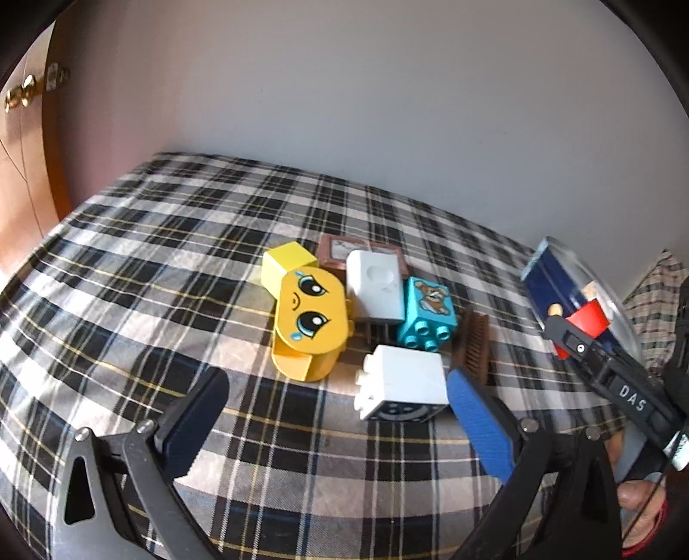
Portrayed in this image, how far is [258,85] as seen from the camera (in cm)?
28.2

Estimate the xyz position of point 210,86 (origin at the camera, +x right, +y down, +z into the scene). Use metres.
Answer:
(-0.194, -0.320, 0.275)

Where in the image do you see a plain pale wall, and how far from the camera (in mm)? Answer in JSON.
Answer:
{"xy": [366, 107], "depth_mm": 306}

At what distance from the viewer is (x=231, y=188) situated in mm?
280

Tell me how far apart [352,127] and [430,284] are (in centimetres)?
27.9

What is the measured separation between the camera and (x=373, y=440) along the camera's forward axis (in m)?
0.126

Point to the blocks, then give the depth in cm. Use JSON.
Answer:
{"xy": [400, 387], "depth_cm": 11.9}

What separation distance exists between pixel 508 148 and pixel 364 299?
1.257ft

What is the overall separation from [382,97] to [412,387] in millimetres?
368

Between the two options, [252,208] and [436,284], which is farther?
[252,208]

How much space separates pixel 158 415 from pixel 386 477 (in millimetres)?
122

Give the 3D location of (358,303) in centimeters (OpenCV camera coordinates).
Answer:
(1.4, 0.6, 16.7)

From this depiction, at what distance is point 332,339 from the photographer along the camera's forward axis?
130 mm

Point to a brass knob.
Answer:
(19, 92)

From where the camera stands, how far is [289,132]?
0.335 metres

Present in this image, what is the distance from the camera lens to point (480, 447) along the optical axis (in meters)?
0.070

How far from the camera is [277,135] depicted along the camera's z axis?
1.109 feet

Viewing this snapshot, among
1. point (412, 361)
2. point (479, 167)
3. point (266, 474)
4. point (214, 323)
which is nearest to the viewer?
point (266, 474)

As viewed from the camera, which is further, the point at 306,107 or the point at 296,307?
the point at 306,107

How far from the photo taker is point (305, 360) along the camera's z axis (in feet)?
0.414

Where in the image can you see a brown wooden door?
(26,181)
